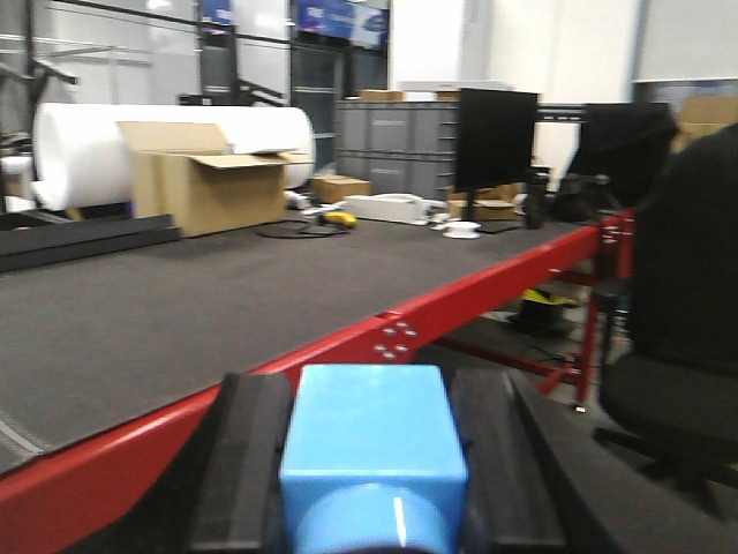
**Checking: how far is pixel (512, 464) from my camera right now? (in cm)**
9.1 cm

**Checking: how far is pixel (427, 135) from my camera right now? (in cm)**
235.3 cm

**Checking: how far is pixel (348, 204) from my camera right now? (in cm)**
213.7 cm

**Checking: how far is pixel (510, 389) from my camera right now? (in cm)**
11.1 cm

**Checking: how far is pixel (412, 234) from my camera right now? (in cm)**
185.0 cm

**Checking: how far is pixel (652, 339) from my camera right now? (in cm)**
158.6 cm

